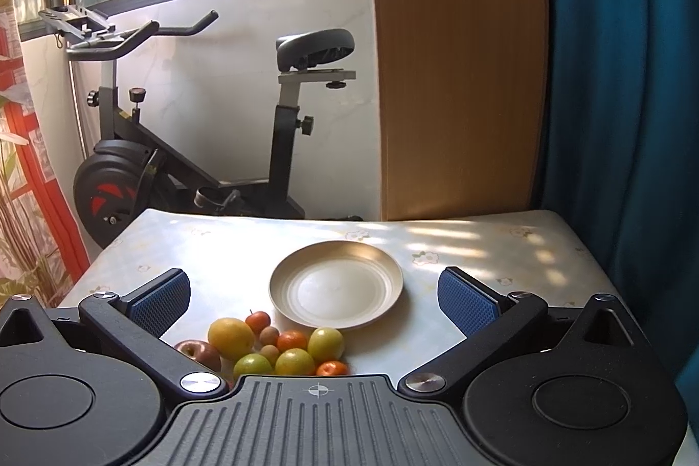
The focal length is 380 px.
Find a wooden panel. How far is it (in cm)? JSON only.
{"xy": [453, 28], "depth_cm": 57.6}
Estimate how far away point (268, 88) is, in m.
1.275
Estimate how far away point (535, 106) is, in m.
0.613
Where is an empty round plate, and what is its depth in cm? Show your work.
Position in the image: (336, 297)
Edges: (270, 280), (402, 288)
Apparent span = √((402 − 270)² + (288 − 280)²) = 132 px
Real span ≈ 19.6 cm
Distance = focal length × real span / apparent span = 380 × 19.6 / 132 = 56.4 cm
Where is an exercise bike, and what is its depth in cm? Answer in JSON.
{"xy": [284, 152], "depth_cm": 106.1}
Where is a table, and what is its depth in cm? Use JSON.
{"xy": [510, 248], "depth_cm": 59.2}
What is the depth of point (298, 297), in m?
0.548
